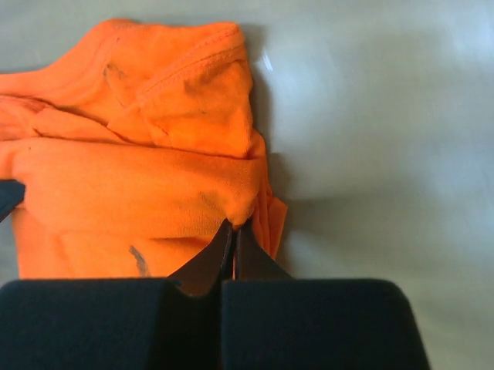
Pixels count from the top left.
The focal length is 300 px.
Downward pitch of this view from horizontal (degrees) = 59
